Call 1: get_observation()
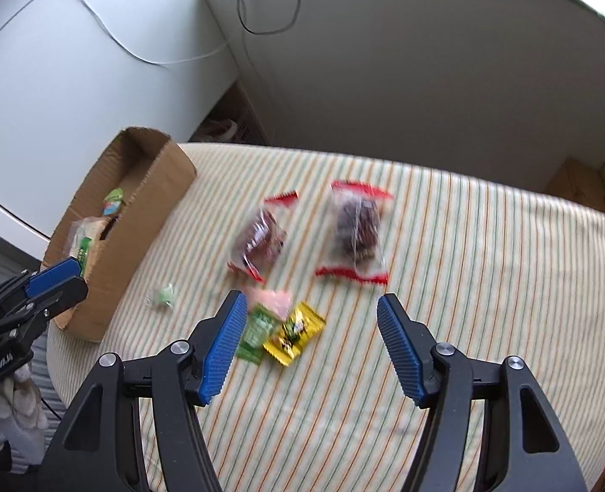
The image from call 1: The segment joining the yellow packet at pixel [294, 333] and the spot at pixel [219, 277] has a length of nine centimetres.
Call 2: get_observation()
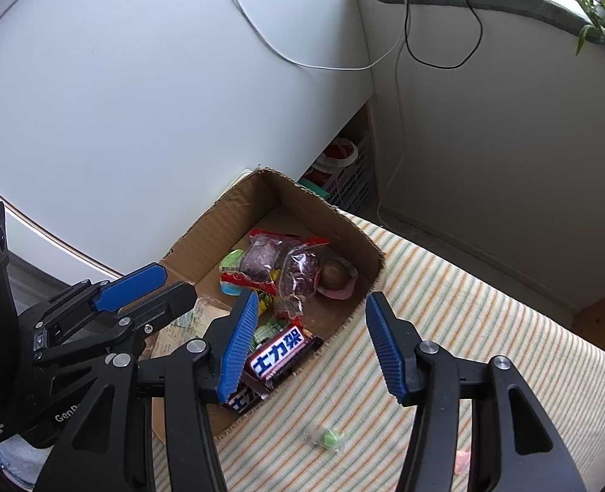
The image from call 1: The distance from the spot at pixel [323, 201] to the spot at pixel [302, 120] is fifty-nine centimetres.
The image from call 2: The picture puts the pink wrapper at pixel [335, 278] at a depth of twenty-two centimetres.
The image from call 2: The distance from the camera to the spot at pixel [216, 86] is twenty-six centimetres.
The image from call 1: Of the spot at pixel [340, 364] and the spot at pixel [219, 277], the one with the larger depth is the spot at pixel [219, 277].
